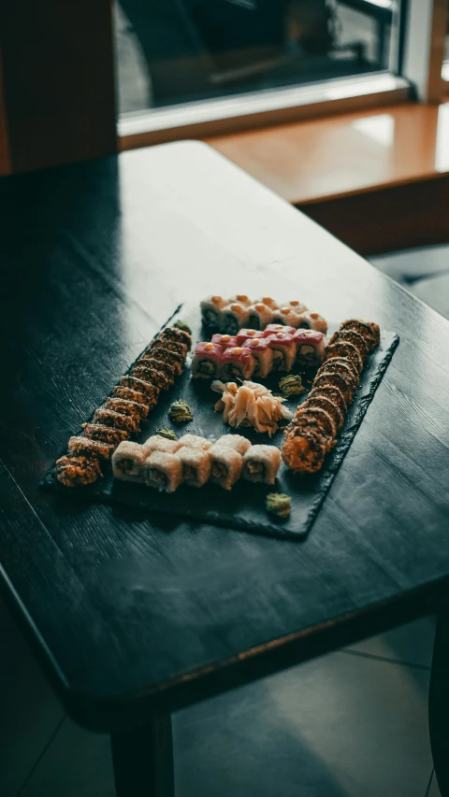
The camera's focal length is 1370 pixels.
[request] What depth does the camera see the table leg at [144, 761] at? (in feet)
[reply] 3.9 feet
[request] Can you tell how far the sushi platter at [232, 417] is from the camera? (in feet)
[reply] 4.4 feet
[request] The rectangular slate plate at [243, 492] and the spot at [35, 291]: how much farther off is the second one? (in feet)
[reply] 1.3 feet
